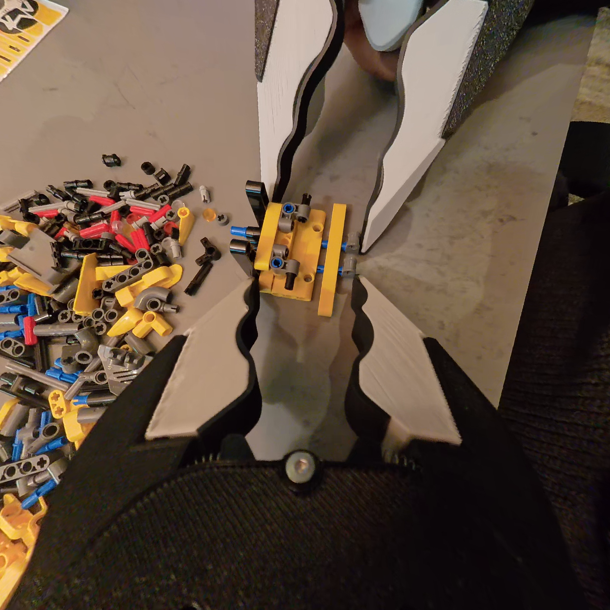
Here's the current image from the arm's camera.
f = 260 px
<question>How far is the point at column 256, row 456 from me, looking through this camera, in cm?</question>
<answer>13.5 centimeters</answer>
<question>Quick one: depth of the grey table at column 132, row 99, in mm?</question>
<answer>189 millimeters</answer>
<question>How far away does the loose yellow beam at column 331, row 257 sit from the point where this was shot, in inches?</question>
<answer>5.9 inches</answer>
